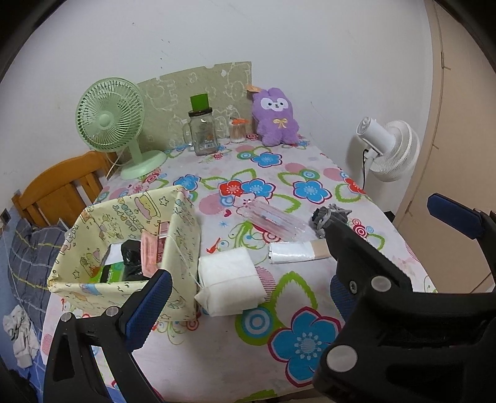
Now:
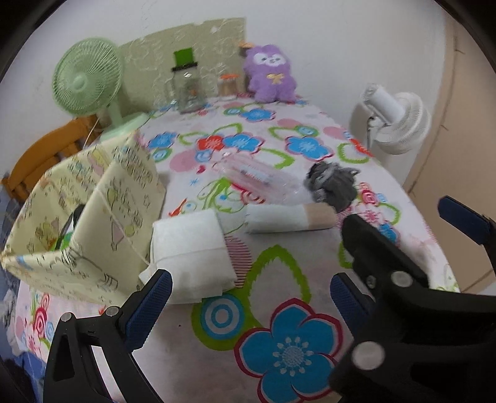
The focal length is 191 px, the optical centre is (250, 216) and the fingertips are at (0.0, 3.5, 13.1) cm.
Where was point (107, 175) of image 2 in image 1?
[173, 224]
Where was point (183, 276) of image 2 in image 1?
[228, 295]
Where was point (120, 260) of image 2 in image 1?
[185, 285]
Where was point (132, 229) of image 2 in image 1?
[189, 263]
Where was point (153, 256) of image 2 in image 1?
[203, 282]
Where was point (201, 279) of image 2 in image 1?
[240, 297]
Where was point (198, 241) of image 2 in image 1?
[237, 270]
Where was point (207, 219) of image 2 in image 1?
[242, 254]
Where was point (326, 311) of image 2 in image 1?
[329, 314]
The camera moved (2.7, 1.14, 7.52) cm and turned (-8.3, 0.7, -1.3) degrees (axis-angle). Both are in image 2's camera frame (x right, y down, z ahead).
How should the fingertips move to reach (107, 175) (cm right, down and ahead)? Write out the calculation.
Same point in image 1: (173, 224)
Lens distortion: too large to triangulate
Depth: about 11.5 cm
Right of the camera: about -11.1 cm
Down from the camera: about -3.2 cm
Offset = (right, down, depth) - fingertips = (-11.1, -3.2, 11.5) - (0.0, 3.5, 13.1) = (-11.1, -6.7, -1.6) cm
Would closing now pinch that exact spot? no
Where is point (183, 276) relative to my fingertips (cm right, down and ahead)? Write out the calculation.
Same point in image 1: (228, 295)
Lens distortion: too large to triangulate
Depth: about 14.3 cm
Right of the camera: about -5.4 cm
Down from the camera: about 4.8 cm
Offset = (right, down, depth) - fingertips = (-5.4, 4.8, 14.3) - (0.0, 3.5, 13.1) = (-5.4, 1.3, 1.2) cm
Would closing now pinch that exact spot? no
